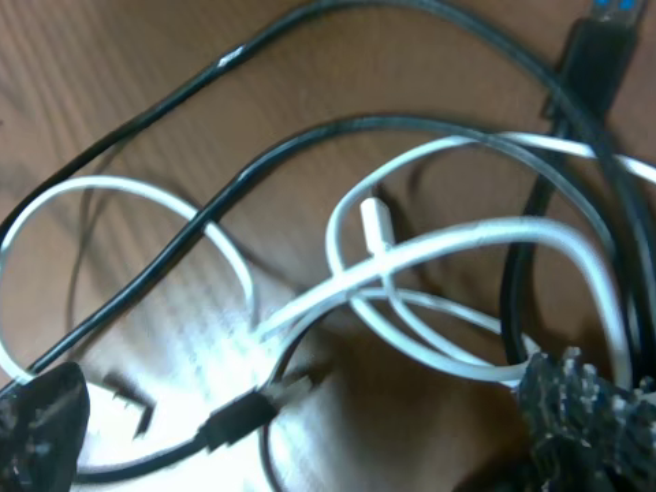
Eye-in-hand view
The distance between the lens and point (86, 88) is 18.2 centimetres.
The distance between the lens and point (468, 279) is 13.6 centimetres.
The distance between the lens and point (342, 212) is 14.6 centimetres.
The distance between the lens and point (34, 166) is 18.3 centimetres.
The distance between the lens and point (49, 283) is 17.2 centimetres.
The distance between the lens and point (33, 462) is 7.6 centimetres.
